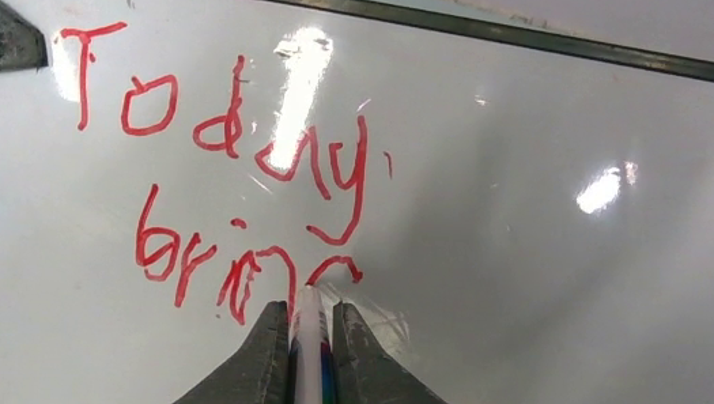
(1) depth from camera for the spot at pixel (95, 135)
Measure in centimetres. Return JSON.
Solution: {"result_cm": 20.7}
(2) Give me the depth of the spot at pixel (153, 91). Measure in centimetres. Return JSON.
Solution: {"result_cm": 20.3}
(3) I need the actual distance from the spot at pixel (95, 135) to the spot at pixel (448, 180), not the on-screen one. Measure in centimetres. Return JSON.
Solution: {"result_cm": 12.6}
(4) what depth is the spot at pixel (448, 180) at
Measure in centimetres. Return JSON.
Solution: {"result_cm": 19.7}
(5) How far is the spot at pixel (227, 216) from where the picture was taken in centimetres? Return JSON.
Solution: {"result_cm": 20.6}
(6) What's the depth of the spot at pixel (192, 207) in this frame in centimetres? Return JSON.
Solution: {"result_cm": 20.7}
(7) Compute the norm of the vector from the spot at pixel (192, 207) to the spot at pixel (153, 91). Measure in centimetres. Return JSON.
Solution: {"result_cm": 4.2}
(8) What's the range from the camera to the spot at pixel (608, 208) in centimetres? Return JSON.
Solution: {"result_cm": 19.2}
